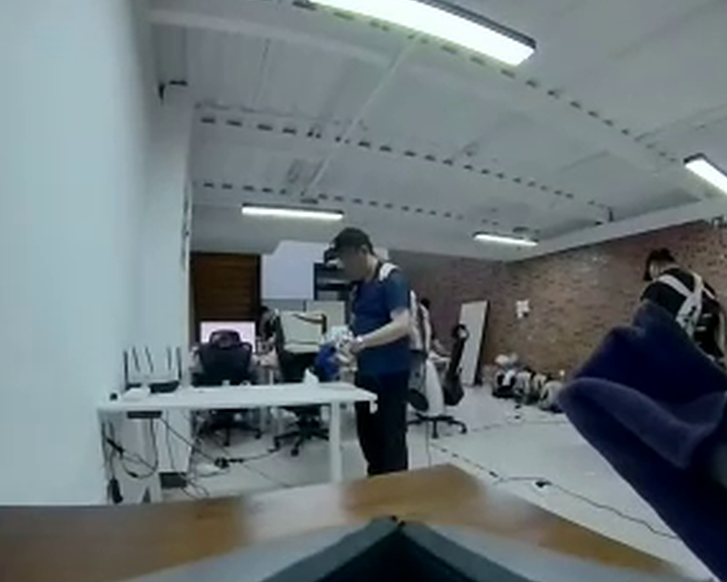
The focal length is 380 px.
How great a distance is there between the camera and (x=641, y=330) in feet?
0.49

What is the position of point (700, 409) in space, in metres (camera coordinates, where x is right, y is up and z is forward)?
(0.139, -0.046, 0.120)

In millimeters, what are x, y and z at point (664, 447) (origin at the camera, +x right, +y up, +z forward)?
(119, -60, 118)

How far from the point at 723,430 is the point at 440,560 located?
0.12 m

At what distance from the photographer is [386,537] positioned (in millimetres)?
87

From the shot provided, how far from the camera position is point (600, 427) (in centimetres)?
15.1

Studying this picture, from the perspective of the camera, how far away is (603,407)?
0.485 feet

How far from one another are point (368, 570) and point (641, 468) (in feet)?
0.45

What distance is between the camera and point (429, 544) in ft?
0.27

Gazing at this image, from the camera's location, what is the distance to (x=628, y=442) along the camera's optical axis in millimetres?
140

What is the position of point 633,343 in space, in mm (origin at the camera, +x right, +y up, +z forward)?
(123, -22, 150)

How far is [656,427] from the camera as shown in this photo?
4.85 inches

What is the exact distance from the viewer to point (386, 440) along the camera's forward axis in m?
2.11

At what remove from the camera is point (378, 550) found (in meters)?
0.08
